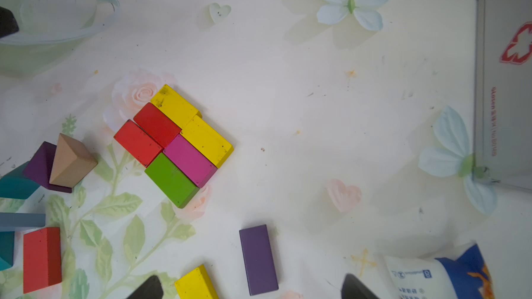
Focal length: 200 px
[INFO] tool tip to the blue-and-white snack packet located at (x=451, y=292): 18.4 cm.
